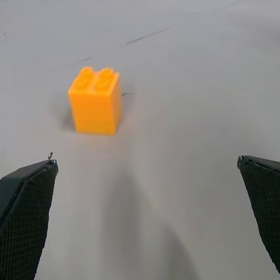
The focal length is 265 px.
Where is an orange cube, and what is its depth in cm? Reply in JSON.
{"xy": [95, 102], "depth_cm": 18.9}
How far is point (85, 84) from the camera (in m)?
0.190
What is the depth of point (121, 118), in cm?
22.8
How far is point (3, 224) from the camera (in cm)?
6.0
